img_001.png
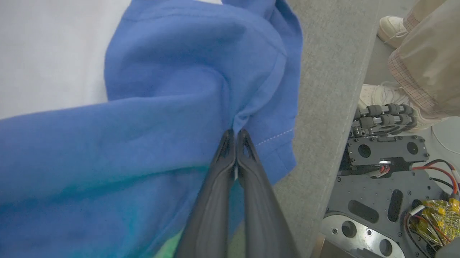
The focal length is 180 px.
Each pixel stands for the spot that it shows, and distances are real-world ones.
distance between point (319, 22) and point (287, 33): 4.0 cm
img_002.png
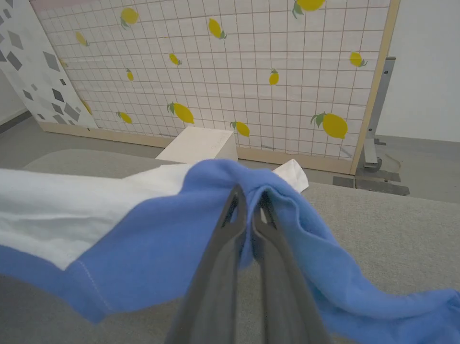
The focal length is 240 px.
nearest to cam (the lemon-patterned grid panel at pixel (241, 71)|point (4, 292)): point (4, 292)
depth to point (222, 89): 83.4 cm
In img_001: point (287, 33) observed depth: 13.0 cm
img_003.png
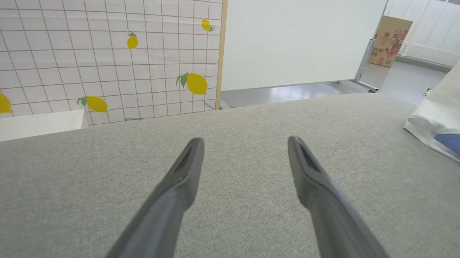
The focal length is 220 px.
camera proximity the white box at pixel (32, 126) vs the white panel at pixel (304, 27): the white box
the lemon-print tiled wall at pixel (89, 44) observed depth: 61.0 cm
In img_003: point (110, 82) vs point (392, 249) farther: point (110, 82)
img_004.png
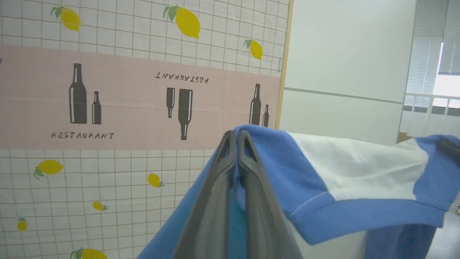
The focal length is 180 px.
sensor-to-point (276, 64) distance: 70.3 cm
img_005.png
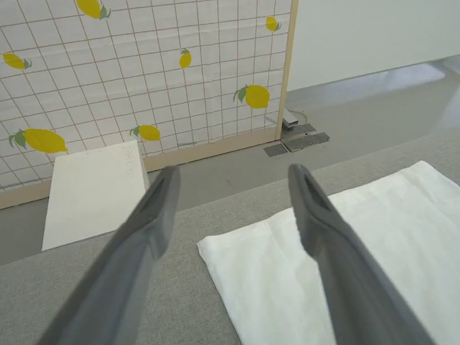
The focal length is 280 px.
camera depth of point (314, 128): 104.3 cm
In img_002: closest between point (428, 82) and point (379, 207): point (379, 207)
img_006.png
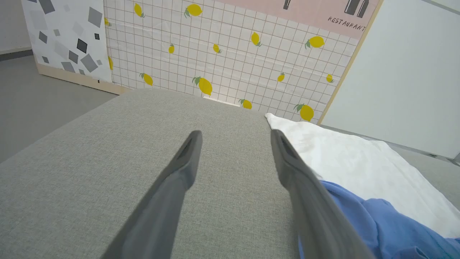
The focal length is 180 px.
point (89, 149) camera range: 26.2 cm
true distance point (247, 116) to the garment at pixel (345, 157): 23.1 cm
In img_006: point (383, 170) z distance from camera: 34.4 cm
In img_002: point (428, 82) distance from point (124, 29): 103.3 cm
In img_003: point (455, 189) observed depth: 22.0 cm
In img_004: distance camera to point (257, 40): 66.4 cm
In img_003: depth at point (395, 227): 17.4 cm
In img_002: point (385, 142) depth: 89.9 cm
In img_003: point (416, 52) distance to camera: 255.4 cm
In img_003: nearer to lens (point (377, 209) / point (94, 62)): point (377, 209)
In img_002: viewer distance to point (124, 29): 82.9 cm
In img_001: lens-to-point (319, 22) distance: 14.5 cm
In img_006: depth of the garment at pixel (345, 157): 35.4 cm
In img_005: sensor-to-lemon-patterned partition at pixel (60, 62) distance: 57.5 cm
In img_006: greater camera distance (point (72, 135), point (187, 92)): point (187, 92)
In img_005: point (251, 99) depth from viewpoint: 82.4 cm
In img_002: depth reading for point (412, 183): 78.0 cm
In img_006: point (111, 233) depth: 17.4 cm
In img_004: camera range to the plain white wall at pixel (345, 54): 99.0 cm
